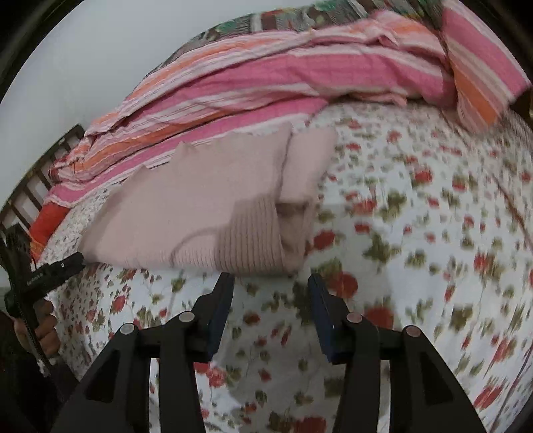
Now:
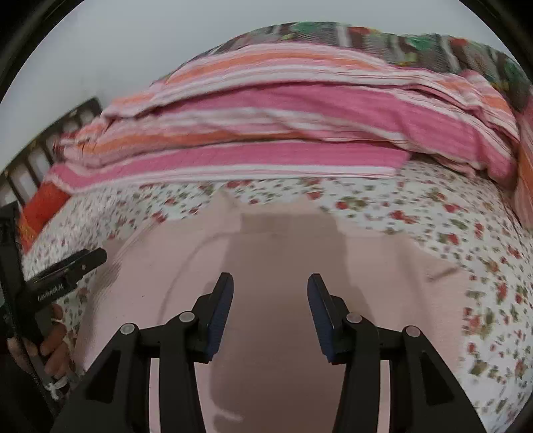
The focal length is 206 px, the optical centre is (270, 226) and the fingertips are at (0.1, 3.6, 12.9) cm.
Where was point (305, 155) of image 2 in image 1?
[232, 125]
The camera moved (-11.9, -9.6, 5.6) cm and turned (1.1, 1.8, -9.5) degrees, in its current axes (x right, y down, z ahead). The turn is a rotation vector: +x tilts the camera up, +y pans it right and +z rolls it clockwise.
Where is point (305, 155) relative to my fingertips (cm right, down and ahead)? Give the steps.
Match in image 1: (232, 125)
Lens distortion: too large to triangulate
Depth ≈ 33.2 cm
Right of the camera ≈ 6.0 cm
Down from the camera ≈ -12.2 cm
Offset = (right, down, depth) − fingertips = (6.0, -12.2, 33.2) − (0.1, 3.6, 12.9) = (5.9, -15.8, 20.3) cm
Would the fingertips close on that exact spot? no
